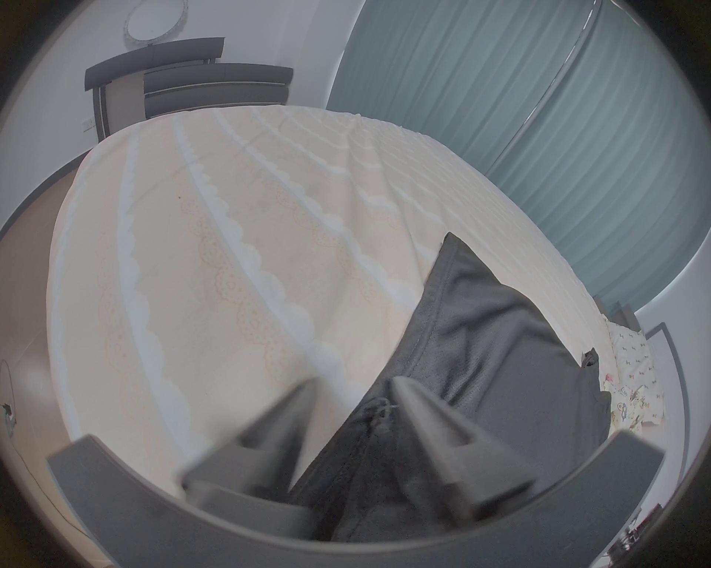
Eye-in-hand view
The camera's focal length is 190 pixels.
### How far off is the spot at (x=367, y=375) from whoever took this picture? A rough figure will do. Reply in plain English.
The distance between the lens and the spot at (x=367, y=375) is 10 cm.

### Along the viewing direction, how far away is the spot at (x=480, y=149)? A rough figure will do. Reply in plain English.
In this image, the depth of the spot at (x=480, y=149) is roughly 101 cm.

### What is the distance between the camera and the spot at (x=508, y=242)? A rough figure will do. Reply in plain English.
The photo places the spot at (x=508, y=242) at a depth of 34 cm.

### Where along the depth axis is the spot at (x=350, y=205), counting from the camera? A rough figure will do. Reply in plain English.
The depth of the spot at (x=350, y=205) is 19 cm.

### I wonder if the spot at (x=418, y=342) is further away from the camera than the spot at (x=340, y=197).
nope

### Not the pixel distance, the real one: how far is the spot at (x=480, y=149) from the spot at (x=340, y=197)? A rough figure will do. Reply in plain English.
The 3D distance between the spot at (x=480, y=149) and the spot at (x=340, y=197) comes to 147 cm.

### Please tell me the depth of the spot at (x=236, y=150) as seen from the camera. A rough figure will do. Reply in plain English.
The camera is separated from the spot at (x=236, y=150) by 19 cm.

### Estimate the true distance between the spot at (x=418, y=342) and the spot at (x=350, y=205). A rough figure will do. Reply in plain English.
The spot at (x=418, y=342) and the spot at (x=350, y=205) sit about 14 cm from each other.

